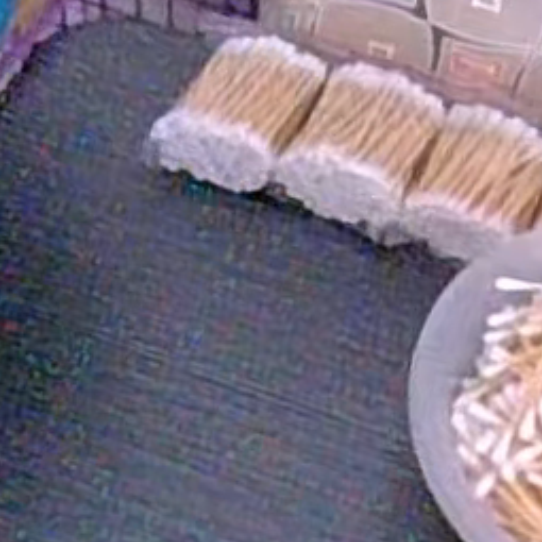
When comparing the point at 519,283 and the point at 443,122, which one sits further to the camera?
the point at 443,122

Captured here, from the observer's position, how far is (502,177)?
587 mm

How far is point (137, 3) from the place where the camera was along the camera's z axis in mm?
754

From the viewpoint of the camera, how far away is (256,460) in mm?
602

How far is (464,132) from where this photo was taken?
1.970 feet

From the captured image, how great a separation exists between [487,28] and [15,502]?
0.300 metres

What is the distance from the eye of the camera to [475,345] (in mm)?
508

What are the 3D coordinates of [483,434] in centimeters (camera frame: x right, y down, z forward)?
(7.9, 6.1, 48.5)

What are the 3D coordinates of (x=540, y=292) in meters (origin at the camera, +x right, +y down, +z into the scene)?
(0.110, 0.009, 0.526)

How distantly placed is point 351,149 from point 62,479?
19.5cm

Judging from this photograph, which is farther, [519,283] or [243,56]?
[243,56]

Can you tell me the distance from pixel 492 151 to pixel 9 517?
0.877ft

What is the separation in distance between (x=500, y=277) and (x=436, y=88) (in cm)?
13.6

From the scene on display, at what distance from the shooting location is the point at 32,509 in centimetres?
57.9

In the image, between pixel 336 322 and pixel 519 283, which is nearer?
pixel 519 283

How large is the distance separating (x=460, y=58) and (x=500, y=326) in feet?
0.538

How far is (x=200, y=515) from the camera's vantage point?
0.592 m

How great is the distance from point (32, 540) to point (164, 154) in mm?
180

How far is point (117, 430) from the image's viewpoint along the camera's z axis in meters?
0.597

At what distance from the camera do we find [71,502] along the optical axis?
584mm

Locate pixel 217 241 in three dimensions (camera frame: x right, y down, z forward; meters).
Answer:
(-0.025, -0.015, 0.627)
